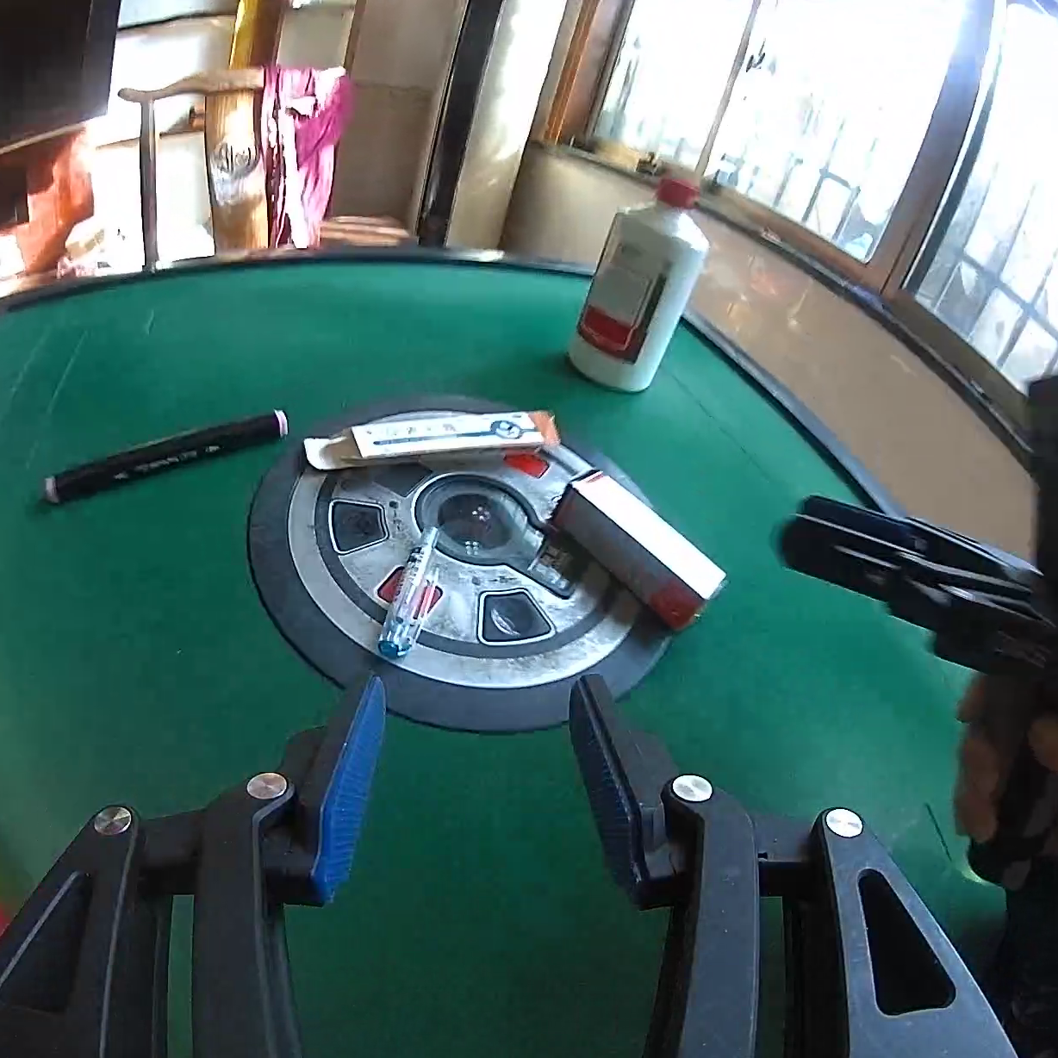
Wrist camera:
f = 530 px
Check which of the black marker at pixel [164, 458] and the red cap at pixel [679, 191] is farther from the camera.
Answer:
The red cap.
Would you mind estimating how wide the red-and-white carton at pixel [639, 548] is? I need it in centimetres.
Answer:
3.9 cm.
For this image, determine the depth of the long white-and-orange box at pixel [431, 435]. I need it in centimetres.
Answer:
29.0 cm.
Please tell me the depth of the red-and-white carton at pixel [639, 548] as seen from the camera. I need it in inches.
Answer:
10.0 in.
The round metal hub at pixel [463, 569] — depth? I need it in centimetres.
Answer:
25.5 cm.
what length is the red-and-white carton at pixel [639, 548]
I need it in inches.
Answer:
3.5 in.
